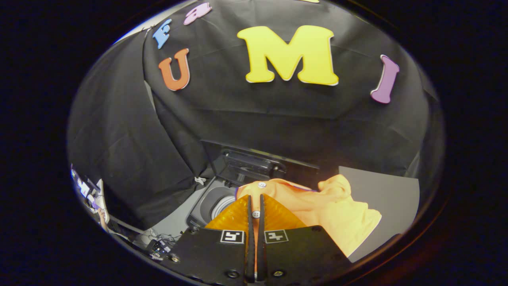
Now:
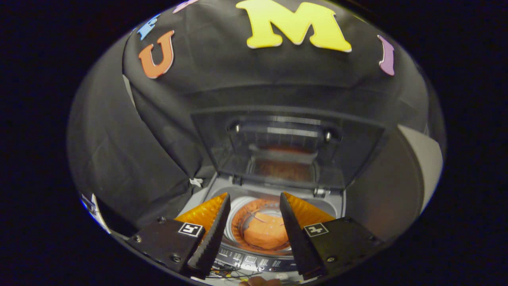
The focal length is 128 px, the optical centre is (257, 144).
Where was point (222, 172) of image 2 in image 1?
[219, 177]
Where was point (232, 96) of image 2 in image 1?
[236, 118]
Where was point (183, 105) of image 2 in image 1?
[196, 118]
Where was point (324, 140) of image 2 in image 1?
[272, 169]
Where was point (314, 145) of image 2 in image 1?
[267, 172]
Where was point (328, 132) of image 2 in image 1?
[276, 166]
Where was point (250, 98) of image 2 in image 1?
[249, 122]
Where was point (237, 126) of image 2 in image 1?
[227, 154]
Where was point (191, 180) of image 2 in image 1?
[196, 178]
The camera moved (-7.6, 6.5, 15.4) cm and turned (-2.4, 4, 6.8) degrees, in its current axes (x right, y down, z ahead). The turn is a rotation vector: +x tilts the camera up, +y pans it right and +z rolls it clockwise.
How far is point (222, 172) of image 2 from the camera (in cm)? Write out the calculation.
Same point in image 1: (219, 177)
Lens distortion: too large to triangulate
Depth by eye ~ 34.6 cm
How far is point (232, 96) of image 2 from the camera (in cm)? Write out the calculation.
Same point in image 1: (236, 118)
Lens distortion: too large to triangulate
Depth by eye ~ 51.2 cm
